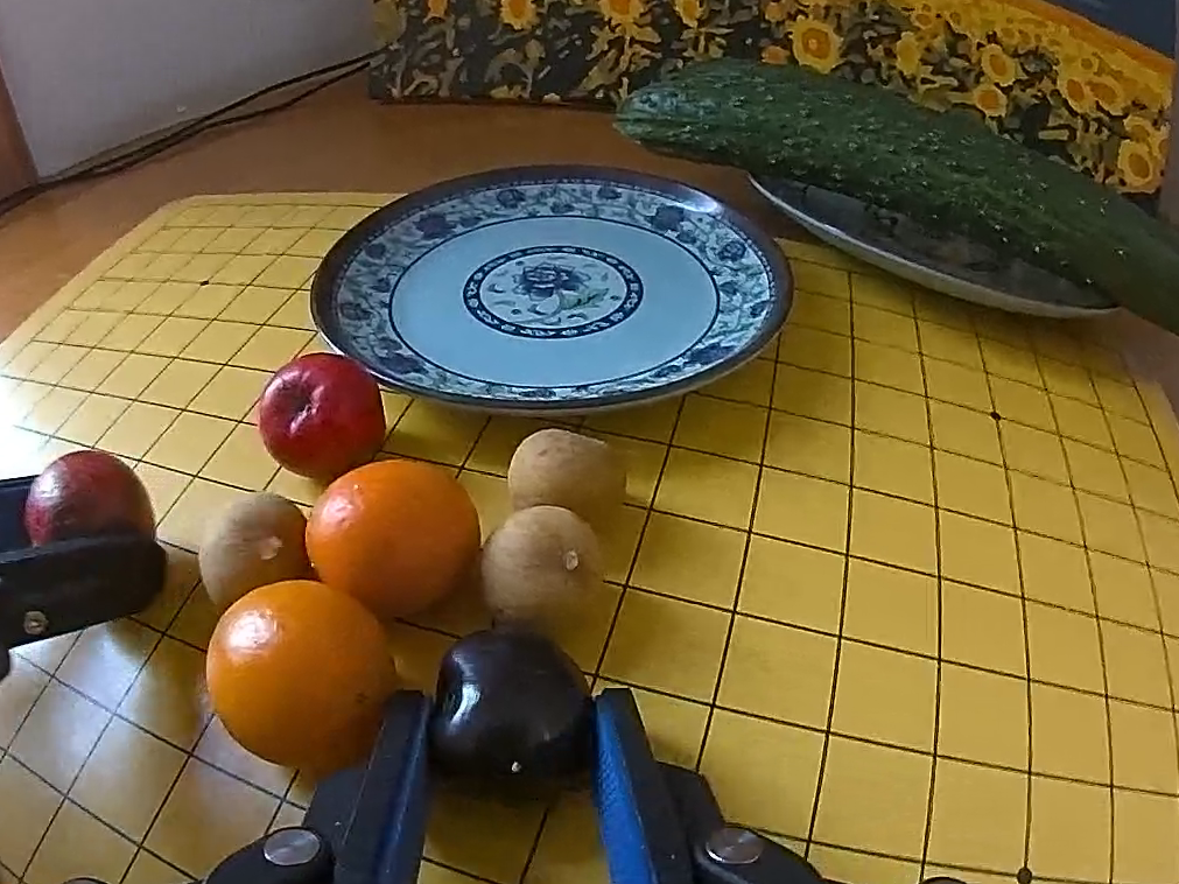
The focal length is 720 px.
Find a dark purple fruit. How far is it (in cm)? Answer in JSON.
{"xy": [512, 720], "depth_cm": 10.5}
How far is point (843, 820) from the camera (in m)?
0.113
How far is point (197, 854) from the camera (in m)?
0.117
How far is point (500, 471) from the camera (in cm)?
17.4
